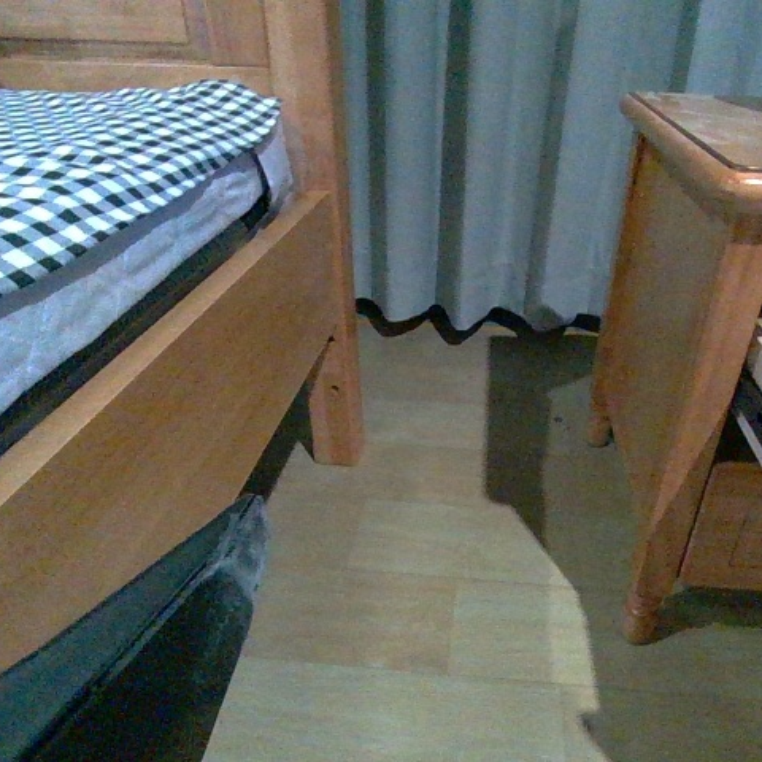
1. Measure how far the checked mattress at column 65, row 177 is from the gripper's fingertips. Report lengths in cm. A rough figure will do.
approx. 36 centimetres
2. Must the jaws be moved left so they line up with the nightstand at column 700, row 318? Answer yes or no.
no
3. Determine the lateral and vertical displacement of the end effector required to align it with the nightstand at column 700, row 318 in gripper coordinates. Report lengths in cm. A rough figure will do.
right 17 centimetres, down 12 centimetres
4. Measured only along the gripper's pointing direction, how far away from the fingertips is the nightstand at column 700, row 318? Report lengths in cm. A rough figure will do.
approx. 36 centimetres
